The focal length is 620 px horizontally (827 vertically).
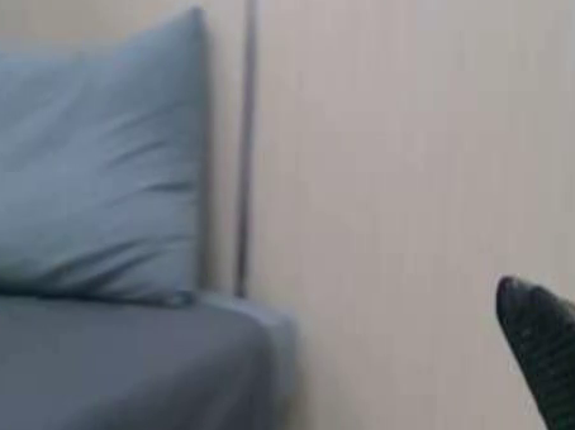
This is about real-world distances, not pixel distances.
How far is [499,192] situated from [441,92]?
0.457ft

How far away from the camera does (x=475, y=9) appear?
0.96 m

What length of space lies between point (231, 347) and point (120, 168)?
1.118ft

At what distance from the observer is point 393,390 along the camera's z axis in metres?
1.06

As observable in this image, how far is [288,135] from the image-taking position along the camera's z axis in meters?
1.12

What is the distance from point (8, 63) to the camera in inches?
46.19

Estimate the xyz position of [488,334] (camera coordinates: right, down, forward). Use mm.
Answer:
(294, 138, 989)

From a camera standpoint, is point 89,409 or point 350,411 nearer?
point 89,409

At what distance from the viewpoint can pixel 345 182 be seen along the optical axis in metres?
1.08

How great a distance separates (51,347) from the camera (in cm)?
78.5

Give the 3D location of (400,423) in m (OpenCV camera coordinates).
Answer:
(0.182, 0.260, 1.055)

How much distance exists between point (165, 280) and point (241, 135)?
26.0cm

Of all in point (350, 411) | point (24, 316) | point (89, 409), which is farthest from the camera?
point (350, 411)

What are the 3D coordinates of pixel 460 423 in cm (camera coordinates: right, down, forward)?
(26.4, 24.6, 101.2)

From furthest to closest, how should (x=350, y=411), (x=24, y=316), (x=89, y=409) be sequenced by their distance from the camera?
(x=350, y=411), (x=24, y=316), (x=89, y=409)

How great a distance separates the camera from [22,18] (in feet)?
4.68

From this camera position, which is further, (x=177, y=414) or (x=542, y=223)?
(x=542, y=223)

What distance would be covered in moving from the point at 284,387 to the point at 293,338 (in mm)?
72

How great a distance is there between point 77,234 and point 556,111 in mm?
727

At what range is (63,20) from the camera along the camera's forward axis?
1362 mm

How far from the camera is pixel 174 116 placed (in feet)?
3.74

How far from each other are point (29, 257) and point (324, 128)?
52.7 centimetres
